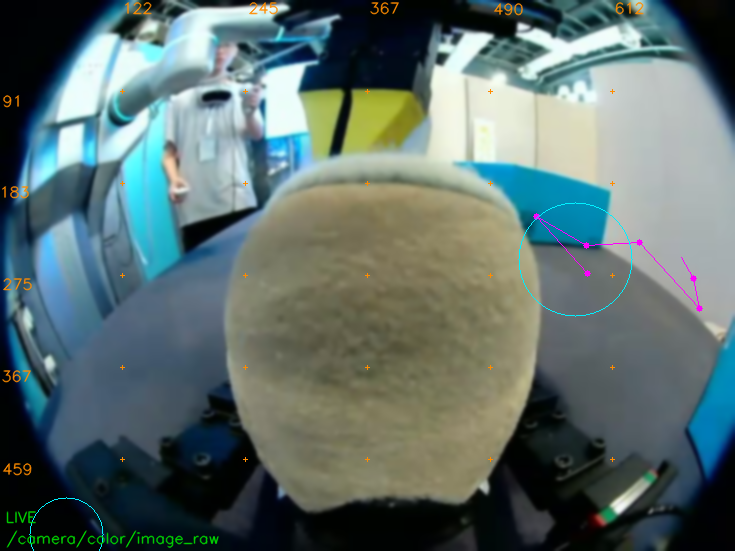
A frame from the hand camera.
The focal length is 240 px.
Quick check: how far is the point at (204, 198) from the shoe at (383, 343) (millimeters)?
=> 1104
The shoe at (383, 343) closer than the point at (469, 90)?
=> Yes.
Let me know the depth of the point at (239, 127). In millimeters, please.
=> 751
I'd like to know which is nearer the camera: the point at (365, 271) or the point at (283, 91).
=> point at (365, 271)
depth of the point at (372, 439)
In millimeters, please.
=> 43
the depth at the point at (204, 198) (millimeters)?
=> 766
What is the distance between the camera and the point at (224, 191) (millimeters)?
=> 807
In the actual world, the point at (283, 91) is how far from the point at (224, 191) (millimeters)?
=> 1225
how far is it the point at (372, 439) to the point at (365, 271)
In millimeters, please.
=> 35
